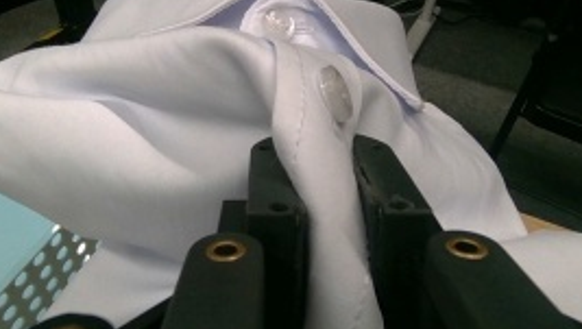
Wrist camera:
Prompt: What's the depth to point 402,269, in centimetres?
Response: Looks like 7.9 cm.

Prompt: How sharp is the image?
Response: Slightly soft and grainy.

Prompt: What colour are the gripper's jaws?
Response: The gripper's jaws are black.

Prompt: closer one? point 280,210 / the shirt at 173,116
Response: Point 280,210 is closest.

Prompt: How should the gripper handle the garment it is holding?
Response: Hold the fabric gently and avoid pulling hard, so the cloth doesn't tear and the buttons don't come off.

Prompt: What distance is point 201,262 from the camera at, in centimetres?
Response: Roughly 6.8 cm from the viewpoint.

